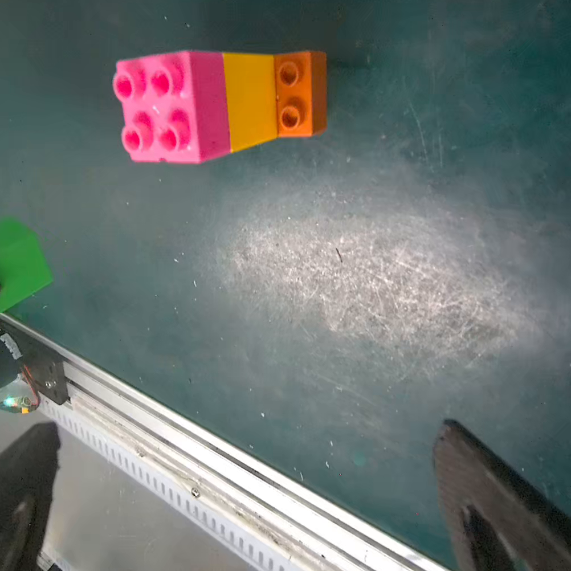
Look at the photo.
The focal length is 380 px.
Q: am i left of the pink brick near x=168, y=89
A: no
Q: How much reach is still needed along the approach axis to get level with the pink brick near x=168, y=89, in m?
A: ~0.068 metres
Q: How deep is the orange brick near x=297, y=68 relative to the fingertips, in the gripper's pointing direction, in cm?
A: ~10.4 centimetres
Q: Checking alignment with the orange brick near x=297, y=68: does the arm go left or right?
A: right
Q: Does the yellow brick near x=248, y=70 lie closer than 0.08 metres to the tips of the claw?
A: no
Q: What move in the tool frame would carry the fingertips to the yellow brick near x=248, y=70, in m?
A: right: 0.004 metres, up: 0.073 metres and forward: 0.094 metres
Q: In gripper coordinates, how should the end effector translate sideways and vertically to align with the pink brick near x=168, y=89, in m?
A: left: 0.022 metres and up: 0.070 metres
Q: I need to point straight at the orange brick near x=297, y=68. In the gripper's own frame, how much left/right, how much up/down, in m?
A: right: 0.025 metres and up: 0.073 metres
